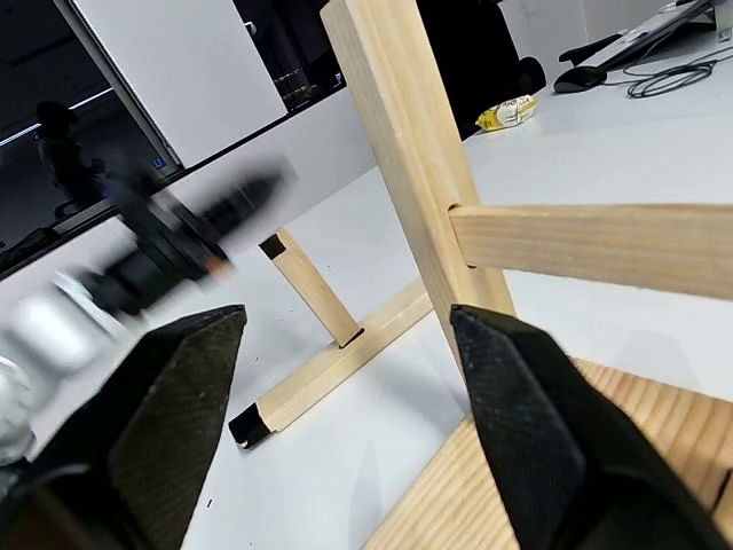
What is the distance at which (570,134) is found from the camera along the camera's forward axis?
1.715 ft

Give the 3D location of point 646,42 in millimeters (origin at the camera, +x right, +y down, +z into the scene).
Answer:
(525, -456, 619)

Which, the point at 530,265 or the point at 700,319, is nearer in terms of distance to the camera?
the point at 530,265

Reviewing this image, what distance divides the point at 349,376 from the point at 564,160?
40.5cm

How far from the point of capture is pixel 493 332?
7.6 cm

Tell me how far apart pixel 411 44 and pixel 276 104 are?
1.384 m

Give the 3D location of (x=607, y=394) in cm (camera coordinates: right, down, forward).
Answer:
(12.8, 5.1, 17.8)

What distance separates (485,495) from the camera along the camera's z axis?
0.164 m

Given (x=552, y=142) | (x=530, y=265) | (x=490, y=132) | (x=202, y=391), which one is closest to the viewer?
(x=202, y=391)

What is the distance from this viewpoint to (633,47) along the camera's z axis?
634mm

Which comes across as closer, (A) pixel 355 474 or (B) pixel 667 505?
(B) pixel 667 505

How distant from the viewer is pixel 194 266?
0.247m

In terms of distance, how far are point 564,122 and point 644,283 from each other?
603 millimetres

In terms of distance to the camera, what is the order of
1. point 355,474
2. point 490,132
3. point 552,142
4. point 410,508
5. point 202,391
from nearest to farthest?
point 202,391 → point 410,508 → point 355,474 → point 552,142 → point 490,132

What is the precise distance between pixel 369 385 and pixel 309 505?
0.096 meters

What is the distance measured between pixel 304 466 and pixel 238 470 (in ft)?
0.205

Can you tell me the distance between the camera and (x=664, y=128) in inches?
16.12

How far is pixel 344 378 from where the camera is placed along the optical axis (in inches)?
12.05

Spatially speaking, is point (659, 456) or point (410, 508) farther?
point (410, 508)

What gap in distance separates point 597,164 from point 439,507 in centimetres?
43.1

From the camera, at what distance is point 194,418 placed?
0.242ft

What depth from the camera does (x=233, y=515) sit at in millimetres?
244

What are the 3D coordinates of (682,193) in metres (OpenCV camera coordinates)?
(0.287, -0.090, 0.305)
